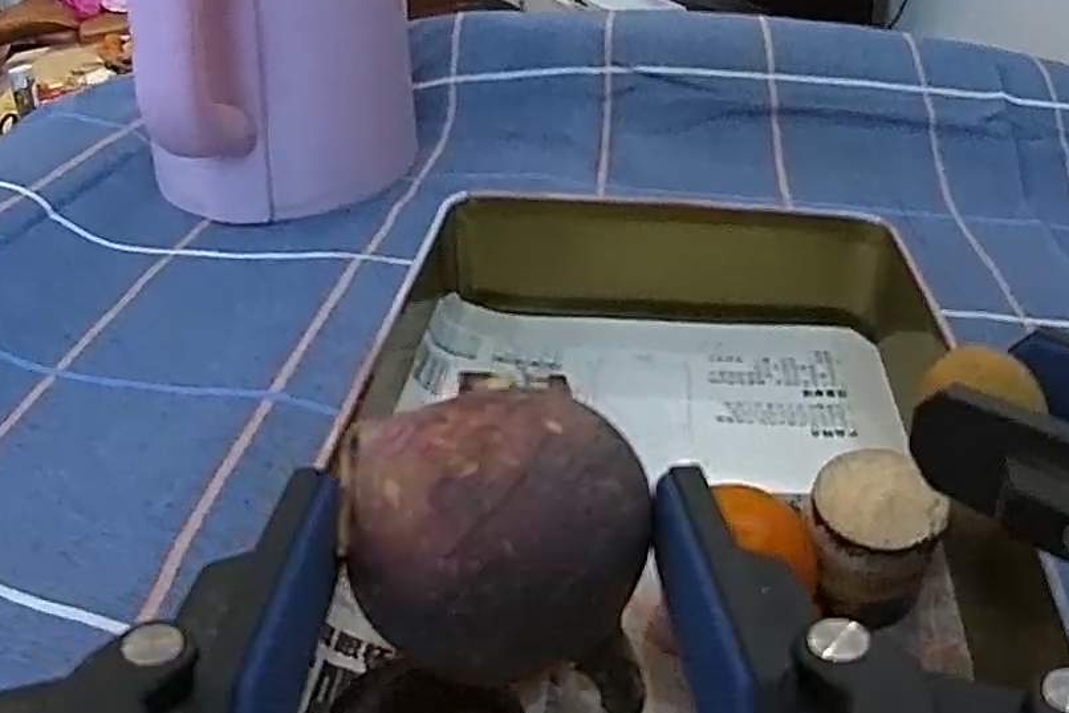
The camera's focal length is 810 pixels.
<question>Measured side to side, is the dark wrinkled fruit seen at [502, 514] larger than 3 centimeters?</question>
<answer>Yes.</answer>
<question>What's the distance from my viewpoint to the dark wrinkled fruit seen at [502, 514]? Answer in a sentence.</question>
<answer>In this image, the depth of the dark wrinkled fruit seen at [502, 514] is roughly 10.3 centimeters.</answer>
